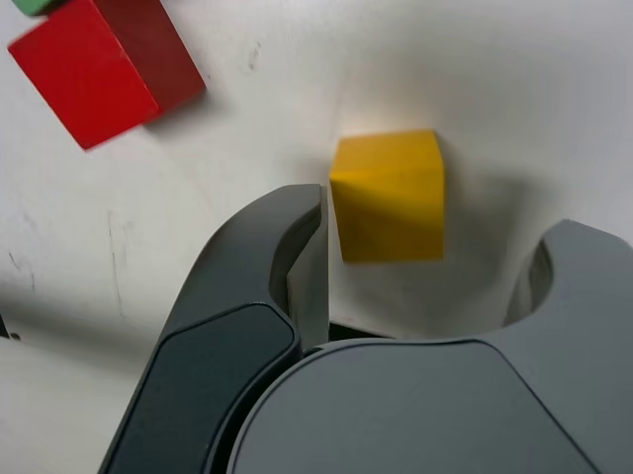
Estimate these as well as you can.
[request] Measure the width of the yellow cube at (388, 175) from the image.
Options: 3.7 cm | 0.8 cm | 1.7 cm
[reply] 3.7 cm
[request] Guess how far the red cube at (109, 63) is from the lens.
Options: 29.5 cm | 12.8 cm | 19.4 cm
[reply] 12.8 cm
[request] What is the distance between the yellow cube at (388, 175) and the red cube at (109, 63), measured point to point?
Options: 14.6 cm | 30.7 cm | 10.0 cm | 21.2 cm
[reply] 10.0 cm
